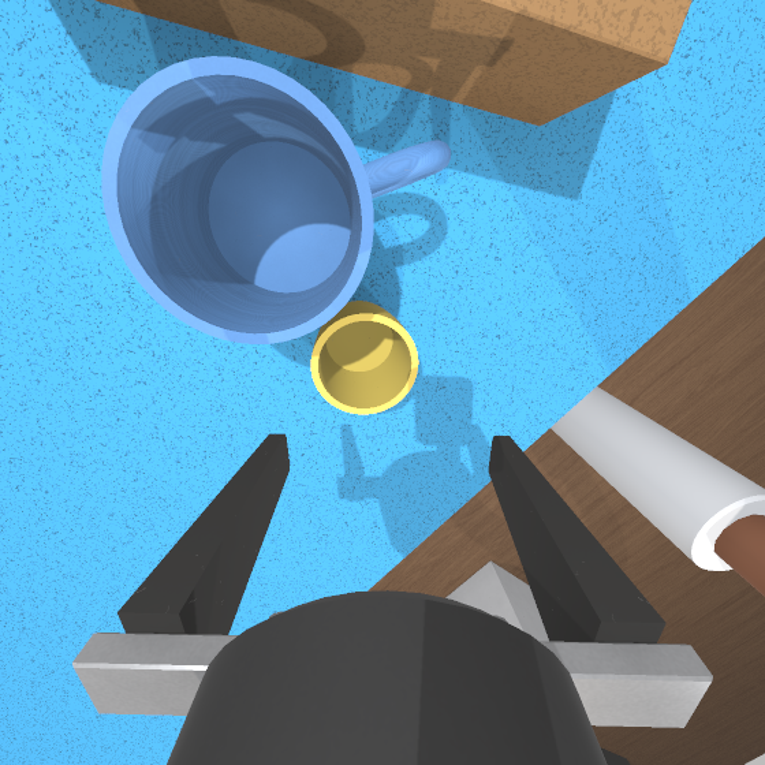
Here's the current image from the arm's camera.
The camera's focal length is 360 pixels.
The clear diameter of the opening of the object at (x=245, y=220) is 7.5 cm.
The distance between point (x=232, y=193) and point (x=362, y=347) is 10.7 cm.
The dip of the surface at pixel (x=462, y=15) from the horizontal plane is 90°.
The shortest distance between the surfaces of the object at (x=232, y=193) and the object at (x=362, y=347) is 0.9 cm.
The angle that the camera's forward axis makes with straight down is 24°.
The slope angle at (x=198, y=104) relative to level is 90°.
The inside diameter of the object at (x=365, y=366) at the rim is 4.7 cm.
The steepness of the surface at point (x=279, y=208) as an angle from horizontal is 0°.
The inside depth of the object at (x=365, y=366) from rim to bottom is 4.5 cm.
